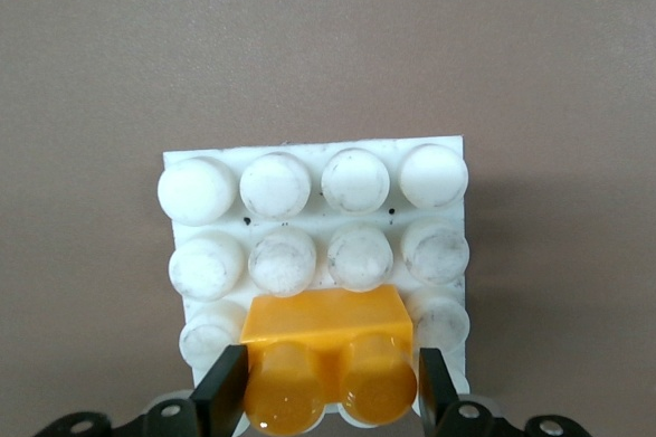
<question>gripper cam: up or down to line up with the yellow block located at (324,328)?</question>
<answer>up</answer>
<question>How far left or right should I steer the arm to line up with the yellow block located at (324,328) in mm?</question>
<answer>left 3 millimetres</answer>
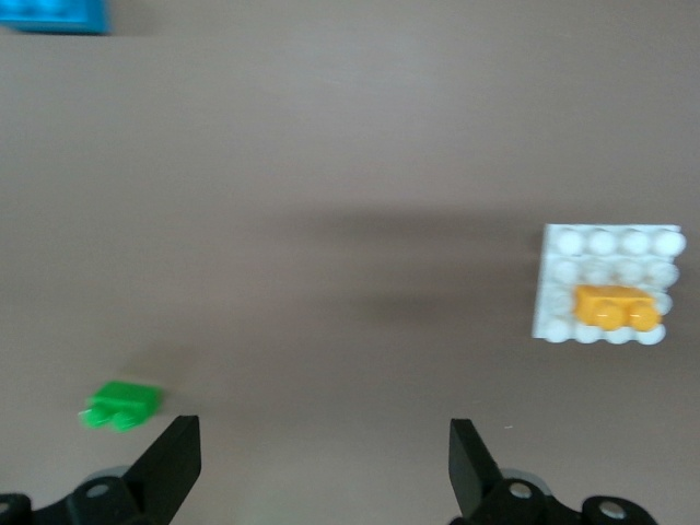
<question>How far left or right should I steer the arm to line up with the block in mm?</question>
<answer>right 256 millimetres</answer>
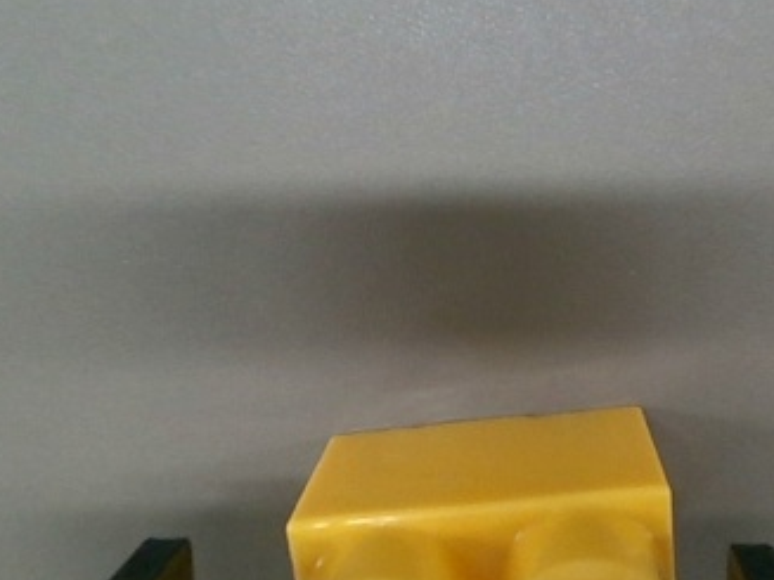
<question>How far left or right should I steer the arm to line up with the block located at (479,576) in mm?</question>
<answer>right 4 millimetres</answer>
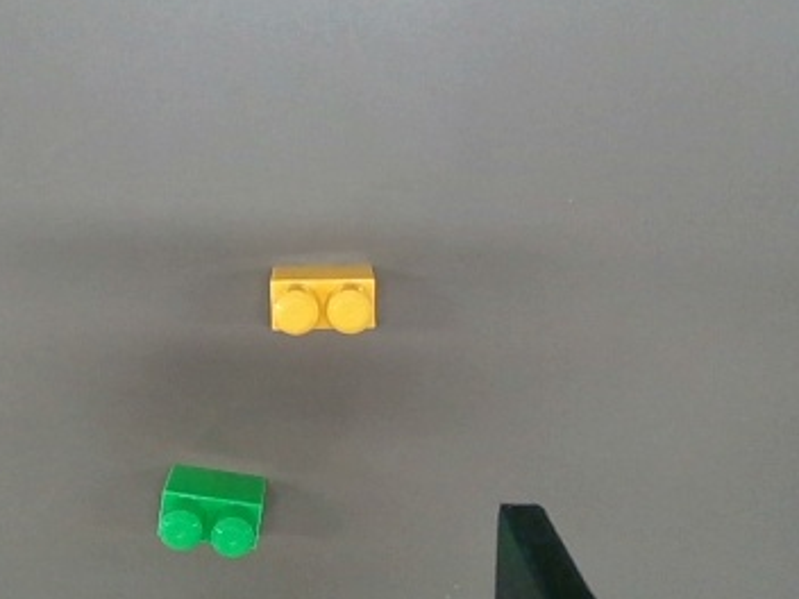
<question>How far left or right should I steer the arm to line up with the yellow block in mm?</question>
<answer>right 26 millimetres</answer>
